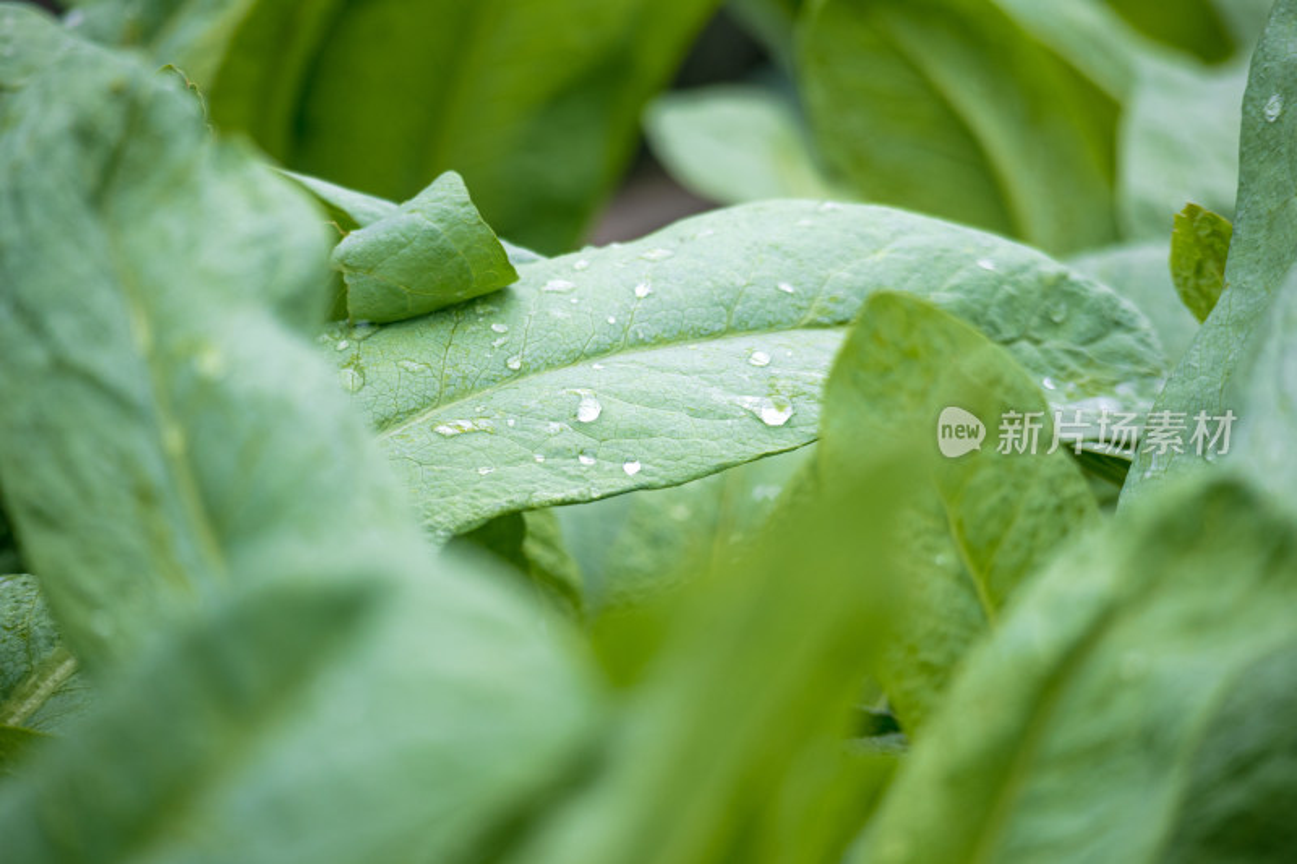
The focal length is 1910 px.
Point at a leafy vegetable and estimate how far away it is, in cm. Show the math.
Location: (701, 370)
Endpoints: (370, 415), (1109, 292)
Span in pixels = √((1109 − 370)² + (415 − 292)²) = 749 px
Real span ≈ 13.0 cm
Distance from the camera = focal length × real span / span in pixels = 1910 × 13.0 / 749 = 33.2 cm
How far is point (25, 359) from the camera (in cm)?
24.6
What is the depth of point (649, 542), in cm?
36.1
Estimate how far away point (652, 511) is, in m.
0.364
